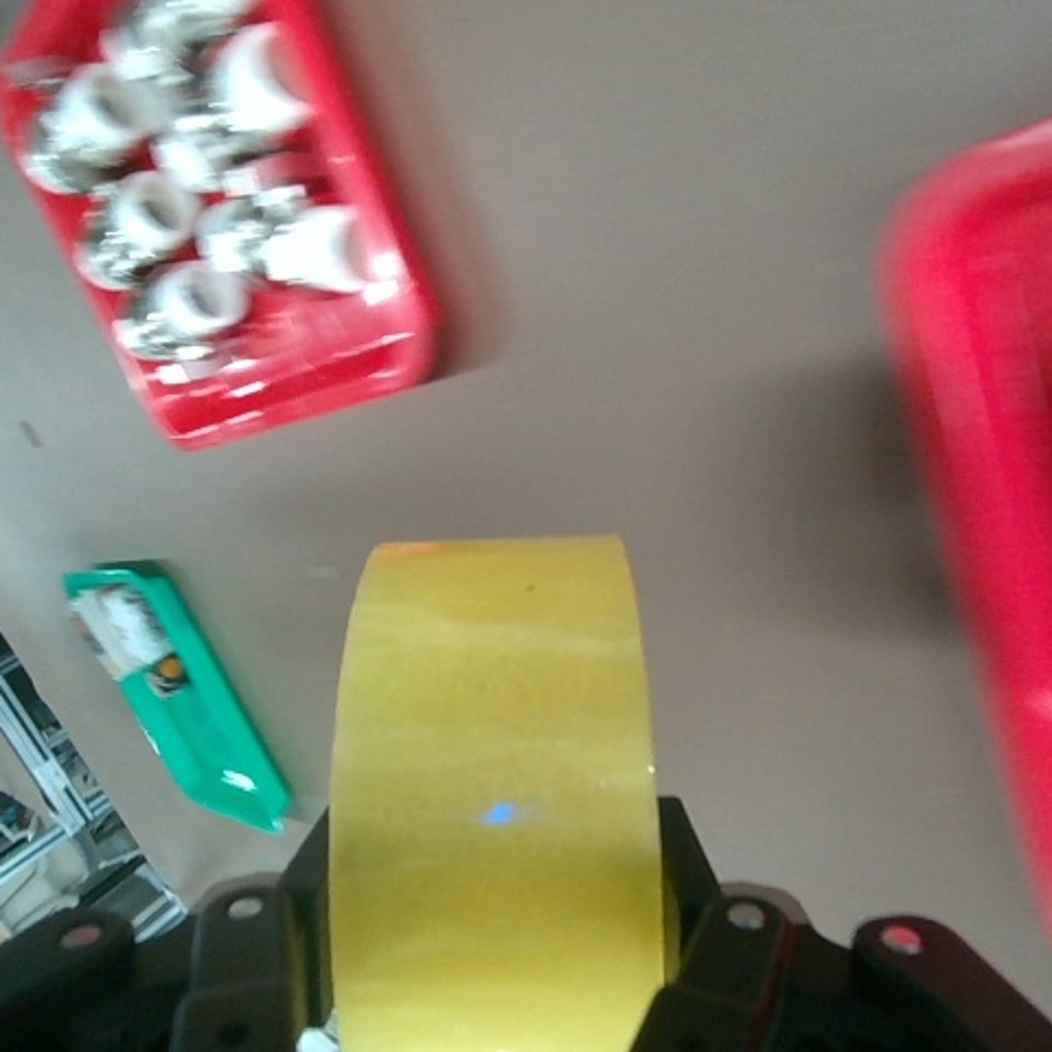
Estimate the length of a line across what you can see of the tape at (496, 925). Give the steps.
Real span ~ 5.0 cm
Edges: (332, 794), (654, 794)
Span in pixels = 654 - 332 = 322 px
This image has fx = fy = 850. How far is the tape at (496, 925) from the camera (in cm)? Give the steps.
Depth = focal length * real span / span in pixels = 850 * 5.0 / 322 = 13.2 cm
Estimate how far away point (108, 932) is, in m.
0.11
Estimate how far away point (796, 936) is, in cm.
11.1
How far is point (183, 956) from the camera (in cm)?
10.7
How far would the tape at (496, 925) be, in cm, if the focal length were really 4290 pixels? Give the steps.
Depth = focal length * real span / span in pixels = 4290 * 5.0 / 322 = 66.6 cm
